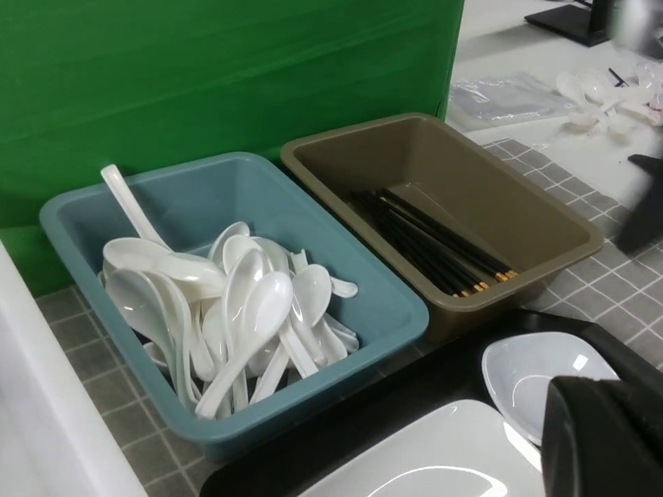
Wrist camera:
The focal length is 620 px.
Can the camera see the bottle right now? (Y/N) N
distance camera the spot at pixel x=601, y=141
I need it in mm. 975 mm
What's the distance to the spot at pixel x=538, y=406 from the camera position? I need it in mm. 546 mm
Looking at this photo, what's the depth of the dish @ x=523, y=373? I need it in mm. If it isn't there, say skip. 563 mm
